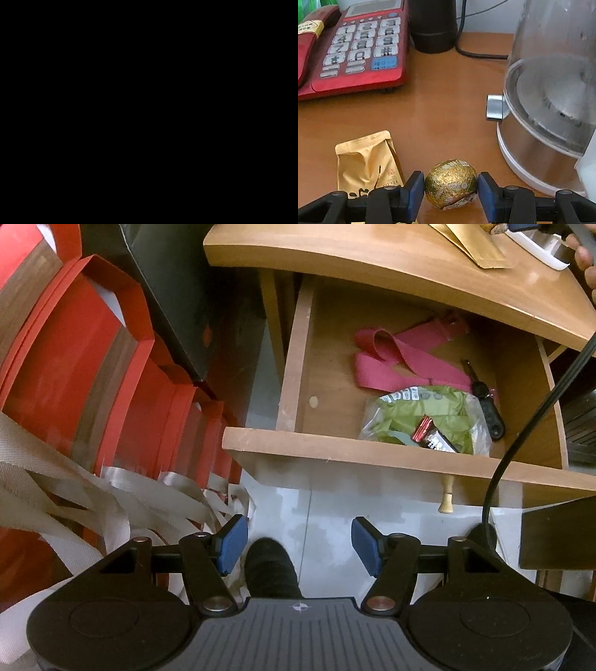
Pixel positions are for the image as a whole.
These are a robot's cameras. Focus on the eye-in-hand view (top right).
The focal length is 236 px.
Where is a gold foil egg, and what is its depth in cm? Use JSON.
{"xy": [451, 184], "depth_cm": 12.5}
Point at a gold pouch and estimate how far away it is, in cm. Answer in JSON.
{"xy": [367, 162], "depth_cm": 17.0}
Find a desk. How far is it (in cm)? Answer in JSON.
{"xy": [456, 93], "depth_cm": 27.9}
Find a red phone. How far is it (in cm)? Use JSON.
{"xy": [346, 51], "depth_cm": 28.5}
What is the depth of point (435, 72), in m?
0.312
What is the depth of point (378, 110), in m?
0.263
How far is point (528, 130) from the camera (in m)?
0.154
